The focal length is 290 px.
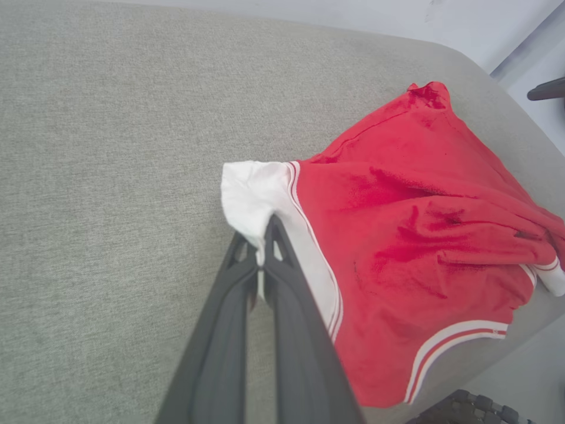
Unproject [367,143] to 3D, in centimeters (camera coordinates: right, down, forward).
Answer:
(9.0, -7.3, 30.6)

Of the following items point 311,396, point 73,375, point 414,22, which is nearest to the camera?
point 311,396

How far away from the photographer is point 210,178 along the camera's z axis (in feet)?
0.76

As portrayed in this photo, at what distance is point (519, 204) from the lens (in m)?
0.29

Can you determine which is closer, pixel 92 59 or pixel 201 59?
pixel 92 59

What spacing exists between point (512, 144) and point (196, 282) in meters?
0.49

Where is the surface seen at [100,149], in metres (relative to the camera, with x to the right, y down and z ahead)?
(-0.141, -0.049, 0.214)

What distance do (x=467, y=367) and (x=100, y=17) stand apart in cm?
51.9

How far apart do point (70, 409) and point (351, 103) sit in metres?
0.36

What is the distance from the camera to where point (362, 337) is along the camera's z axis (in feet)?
0.70

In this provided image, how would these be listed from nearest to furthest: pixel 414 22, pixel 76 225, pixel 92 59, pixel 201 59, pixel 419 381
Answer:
pixel 76 225
pixel 419 381
pixel 92 59
pixel 201 59
pixel 414 22

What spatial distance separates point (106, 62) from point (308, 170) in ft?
0.72

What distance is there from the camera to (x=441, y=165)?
31.7 centimetres

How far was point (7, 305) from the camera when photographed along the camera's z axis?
155 mm

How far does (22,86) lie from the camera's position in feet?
0.72

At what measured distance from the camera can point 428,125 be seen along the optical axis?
13.76 inches

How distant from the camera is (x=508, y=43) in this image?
936mm

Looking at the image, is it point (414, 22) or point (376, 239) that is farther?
point (414, 22)

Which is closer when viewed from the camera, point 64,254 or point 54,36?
point 64,254

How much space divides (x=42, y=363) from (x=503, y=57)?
1.39 meters

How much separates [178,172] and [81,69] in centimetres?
14.4

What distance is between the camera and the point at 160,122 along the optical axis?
243mm

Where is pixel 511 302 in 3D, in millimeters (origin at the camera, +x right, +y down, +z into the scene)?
(221, 87, 280)
